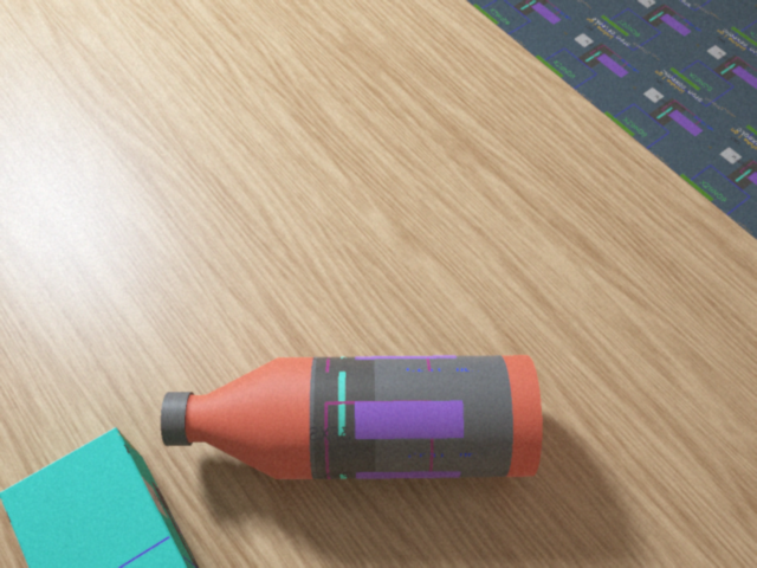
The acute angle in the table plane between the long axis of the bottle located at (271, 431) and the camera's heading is 88°.
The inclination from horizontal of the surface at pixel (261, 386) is 30°.
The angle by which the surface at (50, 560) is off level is 0°.
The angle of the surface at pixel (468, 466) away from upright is 16°.
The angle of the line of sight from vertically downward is 29°.
